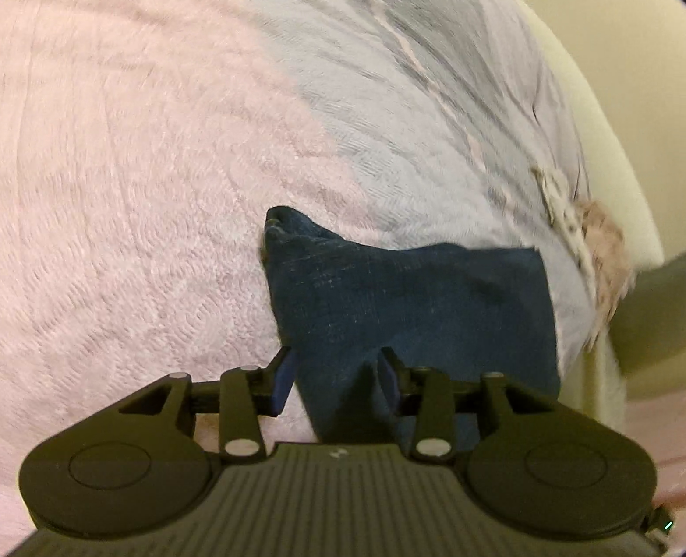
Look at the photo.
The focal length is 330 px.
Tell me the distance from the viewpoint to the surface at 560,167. 0.657 metres
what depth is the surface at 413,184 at 0.312 metres
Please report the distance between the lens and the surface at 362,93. 0.315 metres
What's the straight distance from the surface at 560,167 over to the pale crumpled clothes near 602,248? 0.228 metres
